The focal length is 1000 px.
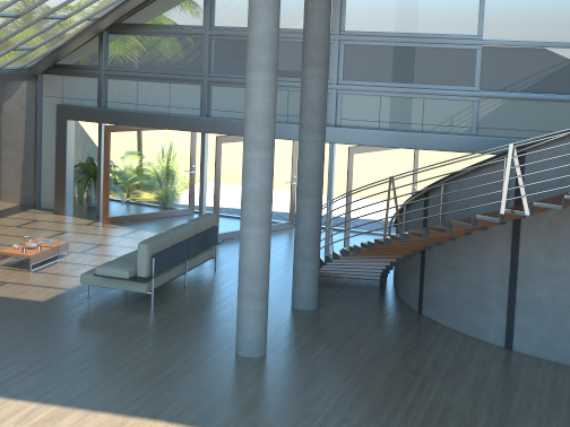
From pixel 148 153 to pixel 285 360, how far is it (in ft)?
29.1

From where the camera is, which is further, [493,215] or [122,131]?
[122,131]

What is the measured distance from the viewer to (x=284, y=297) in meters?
15.1

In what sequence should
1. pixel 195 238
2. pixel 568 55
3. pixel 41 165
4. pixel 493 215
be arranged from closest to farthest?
1. pixel 493 215
2. pixel 195 238
3. pixel 568 55
4. pixel 41 165

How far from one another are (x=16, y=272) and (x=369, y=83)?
6888 millimetres

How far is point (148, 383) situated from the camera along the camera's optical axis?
11.2 meters

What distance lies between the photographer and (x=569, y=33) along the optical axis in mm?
16865

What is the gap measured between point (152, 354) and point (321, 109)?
4209mm

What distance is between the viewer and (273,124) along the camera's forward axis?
1189 cm

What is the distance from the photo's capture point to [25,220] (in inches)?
775

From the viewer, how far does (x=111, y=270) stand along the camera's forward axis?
46.0 feet

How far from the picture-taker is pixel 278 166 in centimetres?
1971

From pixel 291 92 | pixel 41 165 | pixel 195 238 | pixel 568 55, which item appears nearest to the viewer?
pixel 195 238

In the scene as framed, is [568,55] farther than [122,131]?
No

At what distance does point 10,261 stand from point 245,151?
6.20 meters

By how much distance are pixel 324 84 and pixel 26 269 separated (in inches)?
226

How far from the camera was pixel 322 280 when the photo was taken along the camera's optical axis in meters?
16.2

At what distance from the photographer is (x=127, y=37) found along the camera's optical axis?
19421 mm

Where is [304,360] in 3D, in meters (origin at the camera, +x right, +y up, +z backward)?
(0.23, -1.77, -12.31)

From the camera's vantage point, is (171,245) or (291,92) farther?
(291,92)

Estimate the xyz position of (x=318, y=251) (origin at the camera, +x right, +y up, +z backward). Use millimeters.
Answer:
(467, -532, -14436)

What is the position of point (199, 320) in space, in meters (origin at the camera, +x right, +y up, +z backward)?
(-1.16, -1.44, -13.71)

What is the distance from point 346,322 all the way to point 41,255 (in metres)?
5.27
